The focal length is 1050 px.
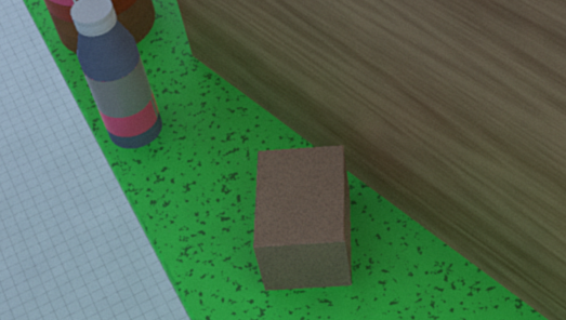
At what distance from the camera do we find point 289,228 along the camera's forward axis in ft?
2.336

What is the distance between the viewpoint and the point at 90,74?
0.791 meters

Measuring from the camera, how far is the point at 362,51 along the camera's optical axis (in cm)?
67.6

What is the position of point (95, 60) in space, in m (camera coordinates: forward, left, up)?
(0.779, 0.137, 0.073)

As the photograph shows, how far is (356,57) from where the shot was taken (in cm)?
68.7

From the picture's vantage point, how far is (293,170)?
2.440 feet

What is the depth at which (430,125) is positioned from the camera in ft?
2.187

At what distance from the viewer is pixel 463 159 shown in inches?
25.97

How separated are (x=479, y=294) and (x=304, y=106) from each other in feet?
0.641

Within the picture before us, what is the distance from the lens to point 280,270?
729 millimetres

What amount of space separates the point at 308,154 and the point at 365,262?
8.8 centimetres

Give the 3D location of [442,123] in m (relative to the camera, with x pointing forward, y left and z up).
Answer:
(0.653, -0.100, 0.023)

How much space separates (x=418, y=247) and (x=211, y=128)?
0.675ft

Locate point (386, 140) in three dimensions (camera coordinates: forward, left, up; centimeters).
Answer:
(72.6, -7.2, 1.4)

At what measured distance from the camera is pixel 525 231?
0.655 metres
